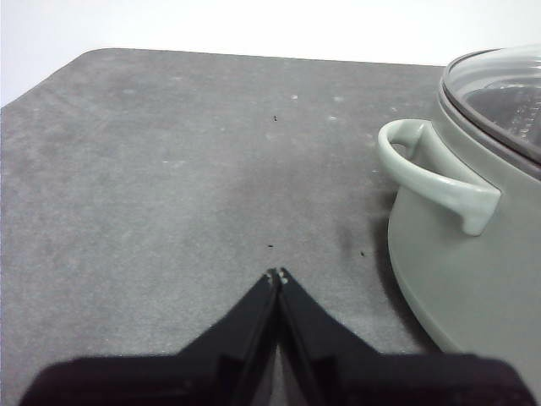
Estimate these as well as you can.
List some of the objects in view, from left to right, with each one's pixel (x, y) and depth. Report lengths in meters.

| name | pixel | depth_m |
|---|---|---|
| light green pot | [464, 231] | 0.183 |
| clear glass lid | [499, 91] | 0.272 |

